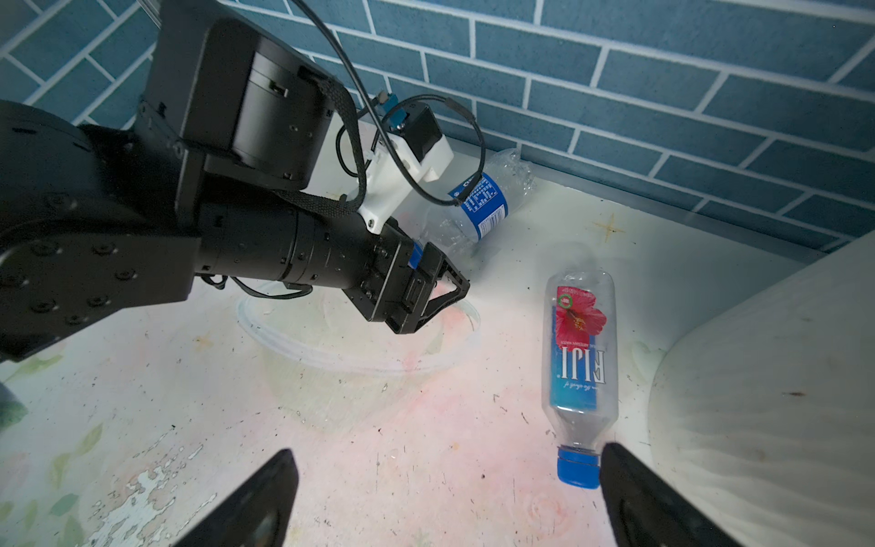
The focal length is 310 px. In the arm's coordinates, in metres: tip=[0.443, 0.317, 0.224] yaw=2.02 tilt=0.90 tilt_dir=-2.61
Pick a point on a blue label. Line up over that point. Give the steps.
Blue label: at (477, 208)
Going straight down, the gripper lands at: (466, 444)
Gap right in the image ~ 0.021 m
Gap up in the image ~ 0.201 m
Image right, in the arm's axes = (cos(yaw), sin(yaw)) = (cos(2.02), sin(2.02)) = (-0.434, 0.901)
Image up, in the arm's axes = (-sin(yaw), cos(yaw)) = (-0.901, -0.434)
Move = gap right * image right + gap up * image up = 0.021 * (-0.434, 0.901) + 0.201 * (-0.901, -0.434) = (-0.190, -0.068) m
New position = tip + move = (0.443, 0.317) + (-0.190, -0.068) = (0.253, 0.249) m
Length of the move = sqrt((-0.190)**2 + (-0.068)**2) = 0.202 m
Lined up to begin with (within 0.02 m)? 0.202 >= 0.02, so no
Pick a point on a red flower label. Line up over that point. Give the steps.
Red flower label: at (579, 317)
Going straight down, the gripper lands at: (466, 444)
Gap right in the image ~ 0.100 m
Gap up in the image ~ 0.090 m
Image right, in the arm's axes = (cos(yaw), sin(yaw)) = (cos(2.02), sin(2.02)) = (-0.434, 0.901)
Image up, in the arm's axes = (-sin(yaw), cos(yaw)) = (-0.901, -0.434)
Move = gap right * image right + gap up * image up = 0.100 * (-0.434, 0.901) + 0.090 * (-0.901, -0.434) = (-0.124, 0.051) m
New position = tip + move = (0.443, 0.317) + (-0.124, 0.051) = (0.319, 0.368) m
Length of the move = sqrt((-0.124)**2 + 0.051**2) = 0.134 m
Lined up to begin with (within 0.02 m)? 0.134 >= 0.02, so no
